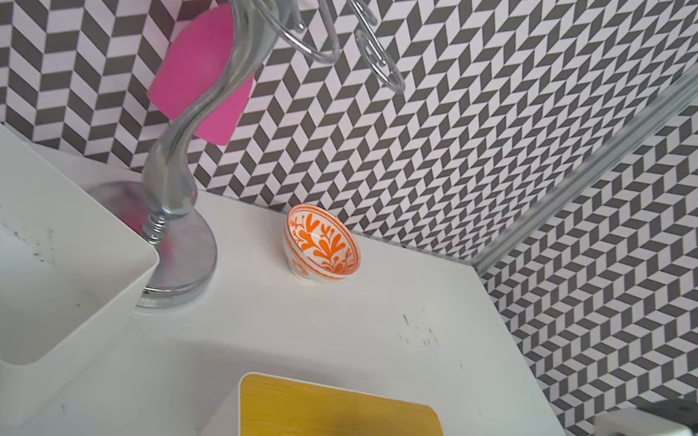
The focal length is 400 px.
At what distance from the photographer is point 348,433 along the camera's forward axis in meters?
0.314

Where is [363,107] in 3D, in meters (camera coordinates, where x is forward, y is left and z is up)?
(0.582, -0.018, 0.138)

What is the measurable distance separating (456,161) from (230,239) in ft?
1.340

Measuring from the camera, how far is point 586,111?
0.749 metres

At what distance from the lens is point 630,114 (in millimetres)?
799

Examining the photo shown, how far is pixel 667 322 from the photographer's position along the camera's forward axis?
727 mm

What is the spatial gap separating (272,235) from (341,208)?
0.155 metres

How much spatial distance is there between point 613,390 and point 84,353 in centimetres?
85.7

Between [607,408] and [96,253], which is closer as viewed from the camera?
[96,253]

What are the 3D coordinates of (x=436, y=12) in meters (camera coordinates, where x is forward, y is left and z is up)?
(0.526, -0.100, 0.224)

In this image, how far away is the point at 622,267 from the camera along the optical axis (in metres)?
0.793

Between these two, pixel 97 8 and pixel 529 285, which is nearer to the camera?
pixel 97 8

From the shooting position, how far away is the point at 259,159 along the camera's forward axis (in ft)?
1.892

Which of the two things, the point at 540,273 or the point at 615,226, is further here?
the point at 540,273

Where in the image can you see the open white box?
(69, 374)

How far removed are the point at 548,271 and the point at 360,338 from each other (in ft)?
1.671

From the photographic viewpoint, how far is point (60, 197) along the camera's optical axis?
0.315 meters

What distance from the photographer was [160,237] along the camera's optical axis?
416mm
